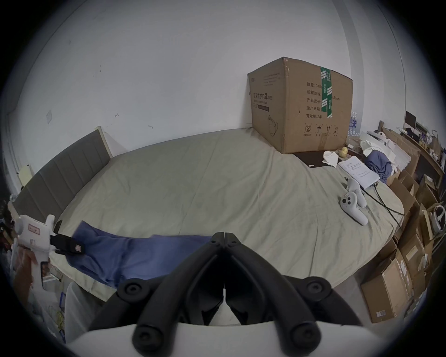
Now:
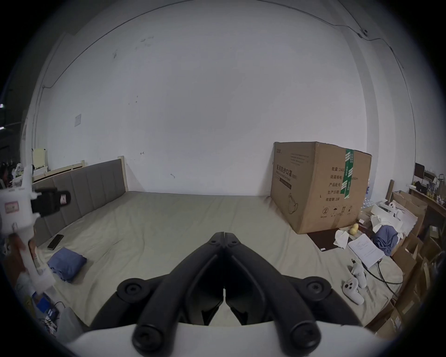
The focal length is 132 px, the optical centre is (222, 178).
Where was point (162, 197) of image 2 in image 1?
[144, 150]
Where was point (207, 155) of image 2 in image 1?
[180, 97]
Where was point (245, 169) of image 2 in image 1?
[221, 103]
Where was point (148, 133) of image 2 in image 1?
[119, 95]
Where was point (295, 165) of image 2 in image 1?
[269, 86]
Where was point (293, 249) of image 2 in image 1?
[278, 166]
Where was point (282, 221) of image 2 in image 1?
[265, 144]
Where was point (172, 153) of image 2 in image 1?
[145, 104]
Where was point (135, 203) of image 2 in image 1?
[120, 163]
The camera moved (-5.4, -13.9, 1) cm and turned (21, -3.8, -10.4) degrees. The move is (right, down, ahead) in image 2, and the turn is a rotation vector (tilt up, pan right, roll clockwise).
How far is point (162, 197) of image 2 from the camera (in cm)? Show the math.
Match in image 1: (144, 150)
Lens distortion: too large to triangulate
Depth by eye ~ 108.7 cm
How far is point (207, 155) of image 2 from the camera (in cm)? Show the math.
Match in image 1: (180, 97)
Lens distortion: too large to triangulate
Depth by eye ~ 113.7 cm
